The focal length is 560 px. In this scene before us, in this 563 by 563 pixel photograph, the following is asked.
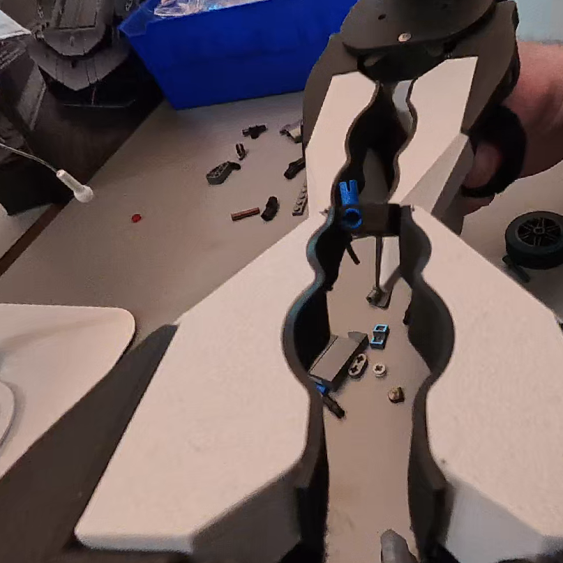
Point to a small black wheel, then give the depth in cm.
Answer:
(538, 238), 33.8 cm

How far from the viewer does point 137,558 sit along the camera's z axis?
0.065 metres

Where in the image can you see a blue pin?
(349,203)

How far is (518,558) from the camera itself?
0.196 feet

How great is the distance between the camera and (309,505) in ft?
0.238

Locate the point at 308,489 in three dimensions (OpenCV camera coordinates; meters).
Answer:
(0.004, 0.026, 0.071)

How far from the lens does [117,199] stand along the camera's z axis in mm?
566

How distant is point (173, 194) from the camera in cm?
54.1

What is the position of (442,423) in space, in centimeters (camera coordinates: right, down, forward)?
(2.2, 1.9, 7.4)

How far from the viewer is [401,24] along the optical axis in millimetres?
241

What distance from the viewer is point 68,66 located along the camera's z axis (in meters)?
0.581

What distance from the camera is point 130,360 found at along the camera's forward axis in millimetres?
92
